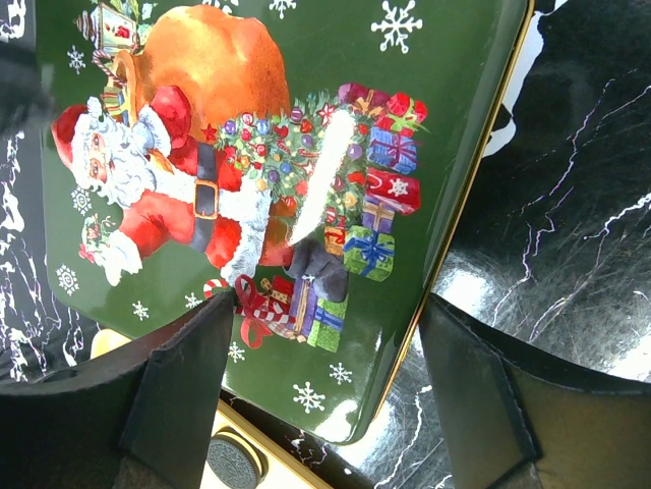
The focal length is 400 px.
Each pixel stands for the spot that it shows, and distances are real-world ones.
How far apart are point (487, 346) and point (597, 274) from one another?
0.09 meters

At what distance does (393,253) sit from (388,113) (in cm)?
3.9

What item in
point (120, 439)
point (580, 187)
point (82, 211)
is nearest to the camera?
point (120, 439)

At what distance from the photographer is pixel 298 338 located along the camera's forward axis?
139 millimetres

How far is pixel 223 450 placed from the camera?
0.27m

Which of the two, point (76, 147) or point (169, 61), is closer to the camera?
point (169, 61)

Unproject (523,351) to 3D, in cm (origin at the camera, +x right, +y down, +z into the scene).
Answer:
(4.3, 2.3, 8.8)

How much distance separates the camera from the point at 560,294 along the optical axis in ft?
0.52

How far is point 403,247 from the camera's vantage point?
115 millimetres

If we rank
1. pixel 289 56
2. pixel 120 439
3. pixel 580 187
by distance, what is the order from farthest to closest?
1. pixel 580 187
2. pixel 289 56
3. pixel 120 439

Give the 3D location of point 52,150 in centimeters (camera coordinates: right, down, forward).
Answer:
(-11.4, -4.0, 16.2)

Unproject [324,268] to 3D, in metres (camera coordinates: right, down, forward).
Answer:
(-0.001, 0.006, 0.127)

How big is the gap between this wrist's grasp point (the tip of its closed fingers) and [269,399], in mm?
45

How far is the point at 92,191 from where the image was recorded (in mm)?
159

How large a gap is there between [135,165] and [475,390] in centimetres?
13.4

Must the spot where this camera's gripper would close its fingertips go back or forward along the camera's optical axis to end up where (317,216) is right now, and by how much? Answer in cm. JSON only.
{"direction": "back", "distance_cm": 2.8}

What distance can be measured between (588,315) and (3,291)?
461mm

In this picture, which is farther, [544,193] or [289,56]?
[544,193]

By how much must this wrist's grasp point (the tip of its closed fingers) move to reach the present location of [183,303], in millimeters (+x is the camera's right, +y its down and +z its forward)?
(-56, 2, 8)

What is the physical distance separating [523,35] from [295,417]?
0.463 ft

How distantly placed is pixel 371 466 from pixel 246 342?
139 mm

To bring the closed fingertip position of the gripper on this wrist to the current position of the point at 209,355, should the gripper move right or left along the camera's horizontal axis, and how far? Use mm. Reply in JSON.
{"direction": "left", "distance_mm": 34}

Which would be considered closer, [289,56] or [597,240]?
[289,56]

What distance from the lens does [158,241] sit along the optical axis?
0.15m

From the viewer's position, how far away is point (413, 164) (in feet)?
0.35

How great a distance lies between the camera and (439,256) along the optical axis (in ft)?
0.39

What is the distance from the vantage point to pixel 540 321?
16.4 cm
